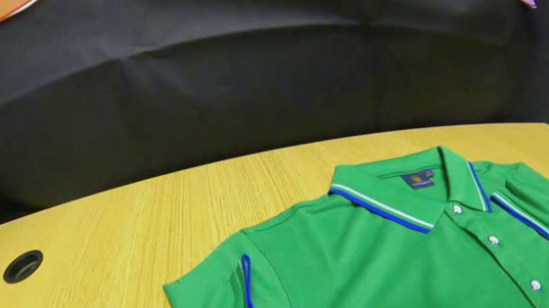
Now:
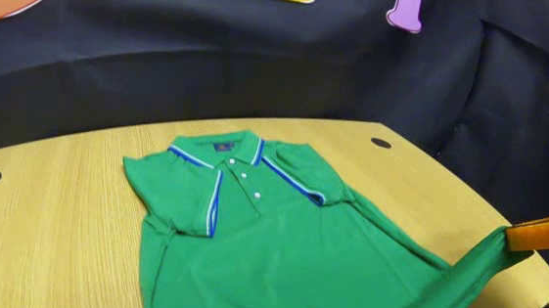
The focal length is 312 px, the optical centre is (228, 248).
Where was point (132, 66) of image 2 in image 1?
[229, 57]
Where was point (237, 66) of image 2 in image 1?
[385, 48]
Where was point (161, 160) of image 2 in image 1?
[328, 219]
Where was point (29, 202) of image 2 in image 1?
out of view
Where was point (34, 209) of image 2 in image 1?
out of view
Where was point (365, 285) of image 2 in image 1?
out of view
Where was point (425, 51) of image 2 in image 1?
out of view
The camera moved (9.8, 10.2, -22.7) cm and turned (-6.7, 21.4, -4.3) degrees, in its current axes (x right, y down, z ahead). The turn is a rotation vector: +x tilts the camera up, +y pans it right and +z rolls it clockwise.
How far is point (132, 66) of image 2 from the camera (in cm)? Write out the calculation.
Same point in image 1: (229, 57)
Lens distortion: too large to triangulate
Depth ≈ 48.4 cm
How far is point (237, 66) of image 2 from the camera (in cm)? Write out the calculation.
Same point in image 1: (385, 48)
Lens distortion: too large to triangulate
Depth ≈ 54.4 cm
